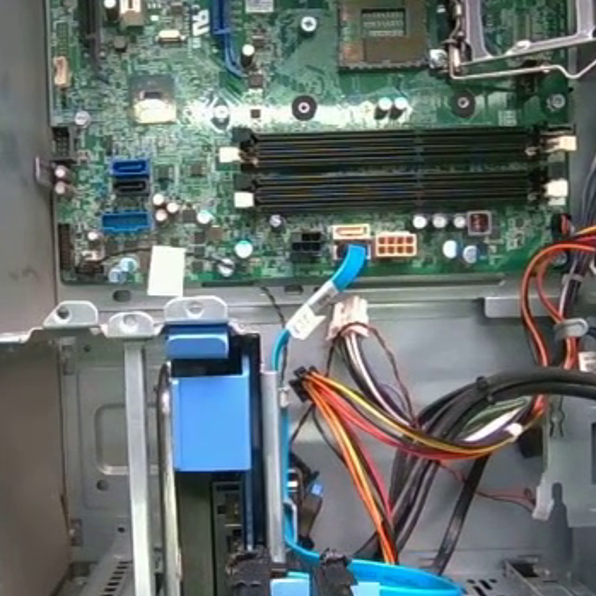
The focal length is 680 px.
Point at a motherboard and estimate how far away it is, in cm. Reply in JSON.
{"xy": [262, 115], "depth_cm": 32.2}
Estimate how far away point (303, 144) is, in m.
0.317
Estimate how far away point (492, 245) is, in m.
0.322
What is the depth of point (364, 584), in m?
0.173
